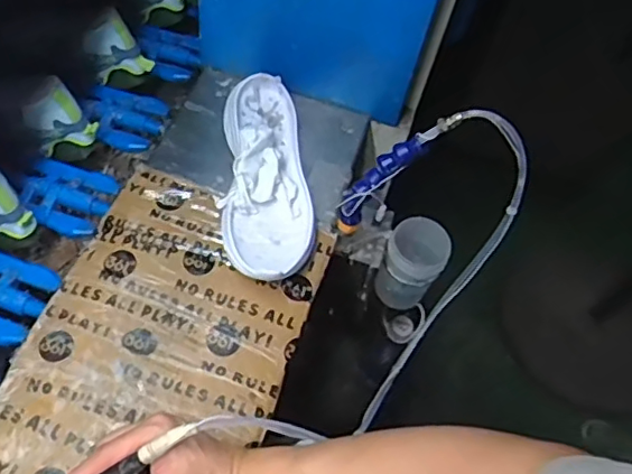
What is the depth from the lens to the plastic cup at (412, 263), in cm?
80.8
